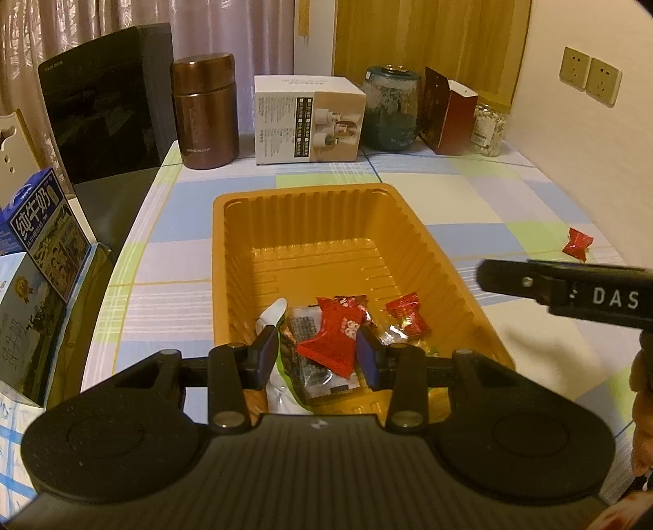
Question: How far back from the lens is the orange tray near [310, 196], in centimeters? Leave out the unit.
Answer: 33.6

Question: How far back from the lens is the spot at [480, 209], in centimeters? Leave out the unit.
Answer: 44.3

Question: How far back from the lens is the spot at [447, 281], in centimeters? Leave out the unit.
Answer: 25.8

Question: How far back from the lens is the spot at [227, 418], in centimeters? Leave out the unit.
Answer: 6.1

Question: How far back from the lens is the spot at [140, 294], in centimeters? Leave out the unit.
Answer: 29.5

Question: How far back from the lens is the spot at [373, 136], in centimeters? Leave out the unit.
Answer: 54.5

